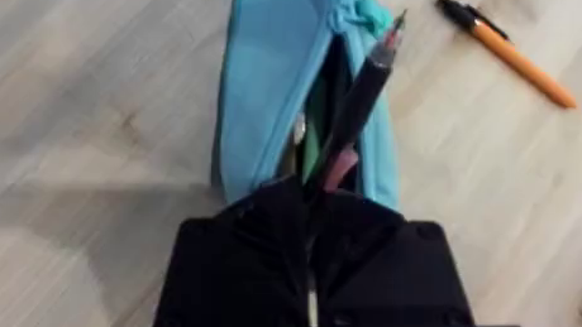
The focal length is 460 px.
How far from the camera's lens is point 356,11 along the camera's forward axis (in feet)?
0.718

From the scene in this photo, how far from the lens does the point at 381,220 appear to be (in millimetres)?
165

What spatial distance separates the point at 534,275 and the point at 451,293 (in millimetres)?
272

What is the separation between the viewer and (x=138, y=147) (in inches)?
11.03

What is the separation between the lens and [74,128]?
27.1 cm

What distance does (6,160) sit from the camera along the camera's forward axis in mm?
262

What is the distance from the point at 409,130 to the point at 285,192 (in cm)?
17.9

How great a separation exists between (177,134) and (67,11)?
92 mm

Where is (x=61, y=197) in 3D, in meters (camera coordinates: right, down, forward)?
(-0.131, 0.019, 0.269)

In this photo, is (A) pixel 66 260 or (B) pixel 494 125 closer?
(A) pixel 66 260

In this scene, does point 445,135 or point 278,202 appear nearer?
point 278,202

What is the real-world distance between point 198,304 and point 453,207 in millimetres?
252

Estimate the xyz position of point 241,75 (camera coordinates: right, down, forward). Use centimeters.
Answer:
(-2.8, -5.0, 26.2)

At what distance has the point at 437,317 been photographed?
0.422 feet

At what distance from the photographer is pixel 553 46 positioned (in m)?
0.363

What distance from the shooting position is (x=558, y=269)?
366 millimetres

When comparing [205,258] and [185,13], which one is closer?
[205,258]

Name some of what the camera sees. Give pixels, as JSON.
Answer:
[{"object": "black pen", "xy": [359, 99]}]
